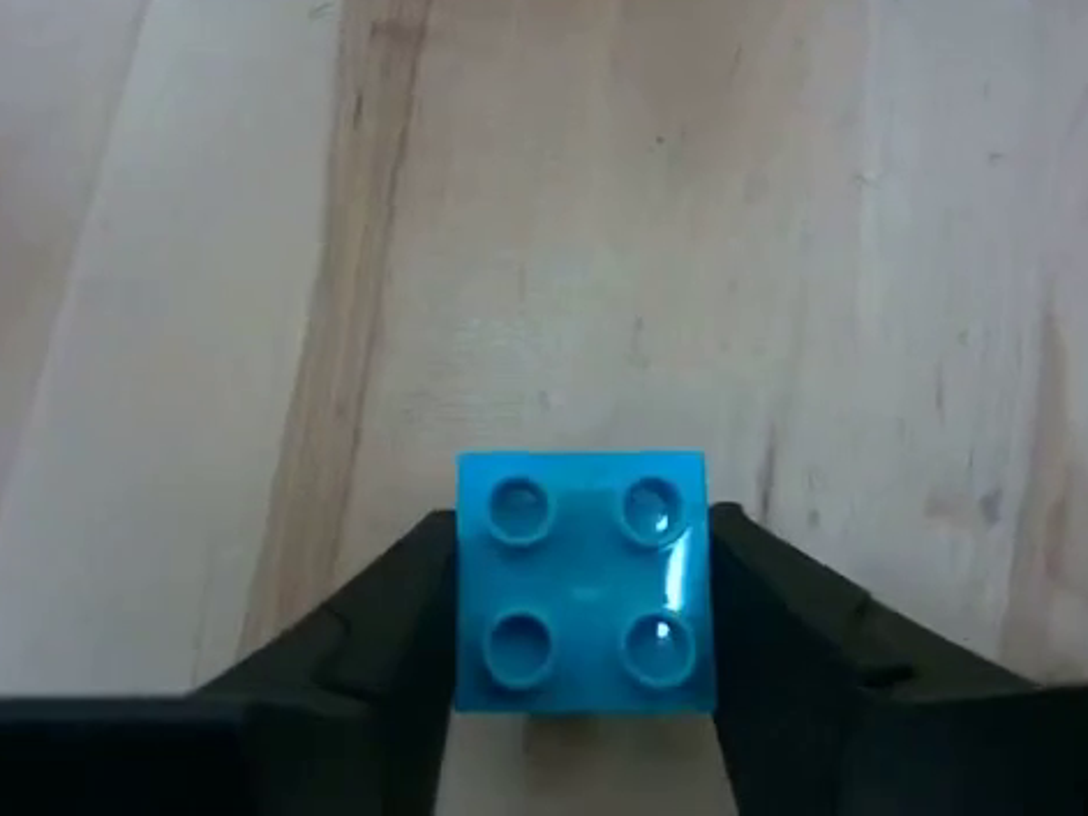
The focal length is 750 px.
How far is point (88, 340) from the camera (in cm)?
12.4
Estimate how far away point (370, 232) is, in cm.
12.6
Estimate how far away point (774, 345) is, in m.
0.117
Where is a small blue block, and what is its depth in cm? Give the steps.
Location: (580, 523)
Opposite edges: (585, 454), (585, 710)
Span in pixels = 710 - 454 = 256 px
Actual span ≈ 3.0 cm
Distance from the camera = focal length · actual span / span in pixels = 750 · 3.0 / 256 = 8.8 cm
